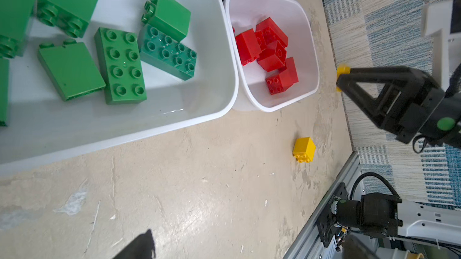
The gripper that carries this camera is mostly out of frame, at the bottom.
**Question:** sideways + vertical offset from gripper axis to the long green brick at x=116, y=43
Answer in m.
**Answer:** 0.124 m to the left, 0.066 m up

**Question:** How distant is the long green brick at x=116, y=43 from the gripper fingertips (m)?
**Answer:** 0.207 m

